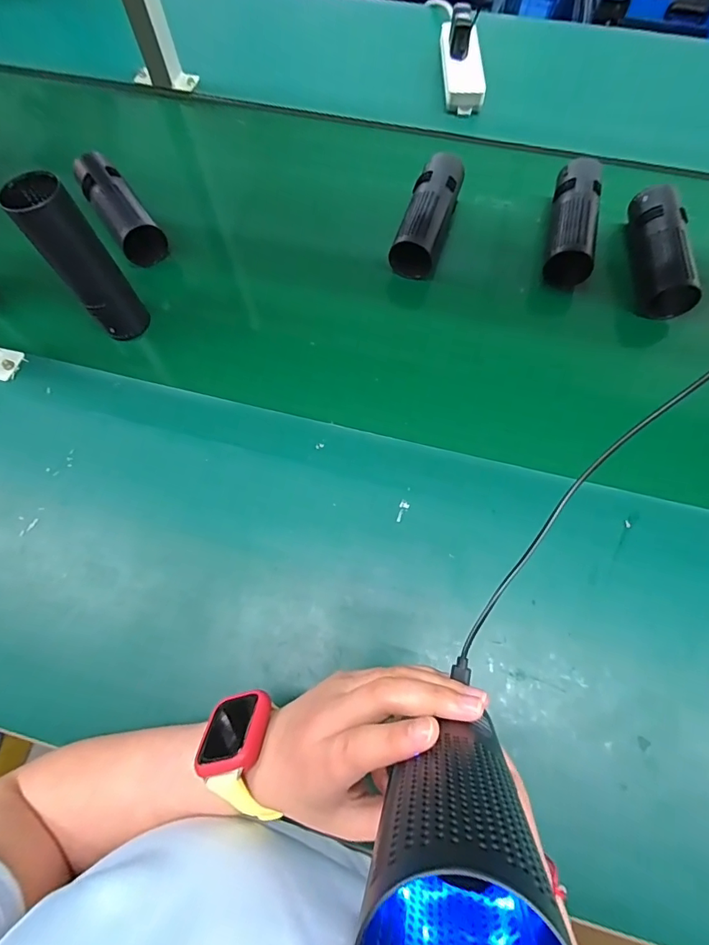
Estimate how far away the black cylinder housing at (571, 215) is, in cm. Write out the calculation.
Endpoints: (581, 158), (565, 290)
Physical size ≈ 16.8 cm
Size in pixels = √((581 − 565)² + (290 − 158)²) = 133 px
Focal length ≈ 440 px
Depth = focal length × physical size / size in pixels = 440 × 16.8 / 133 = 55.6 cm
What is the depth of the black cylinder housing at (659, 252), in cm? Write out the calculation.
Endpoints: (653, 186), (671, 319)
Physical size ≈ 16.4 cm
Size in pixels = √((671 − 653)² + (319 − 186)²) = 134 px
Depth = focal length × physical size / size in pixels = 440 × 16.4 / 134 = 53.9 cm
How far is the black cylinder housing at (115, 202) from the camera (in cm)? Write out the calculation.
Endpoints: (83, 154), (158, 264)
Physical size ≈ 16.8 cm
Size in pixels = √((158 − 83)² + (264 − 154)²) = 133 px
Depth = focal length × physical size / size in pixels = 440 × 16.8 / 133 = 55.6 cm
